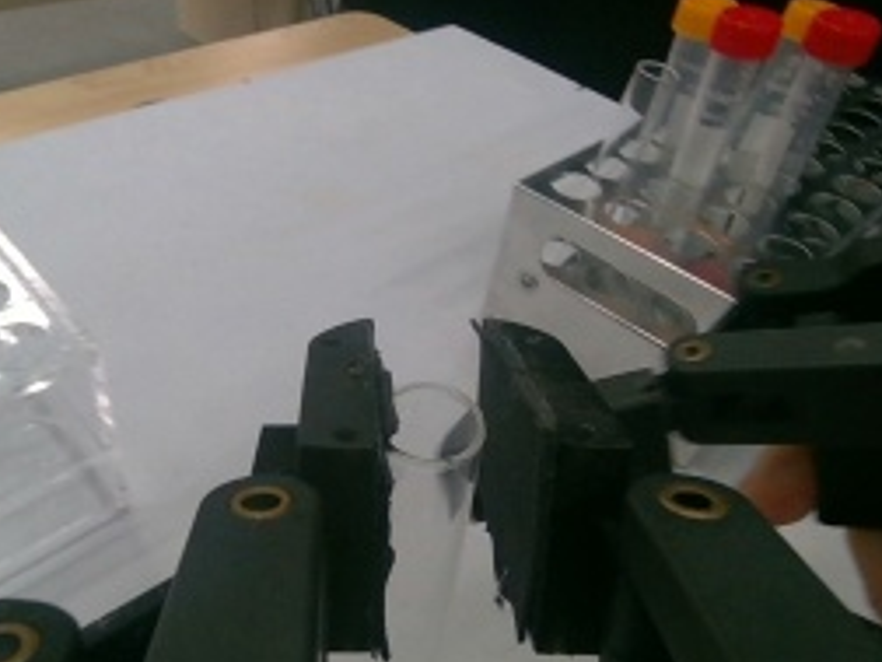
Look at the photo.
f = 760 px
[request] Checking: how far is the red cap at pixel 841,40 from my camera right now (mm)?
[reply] approx. 248mm
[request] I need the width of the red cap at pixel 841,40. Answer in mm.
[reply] approx. 21mm
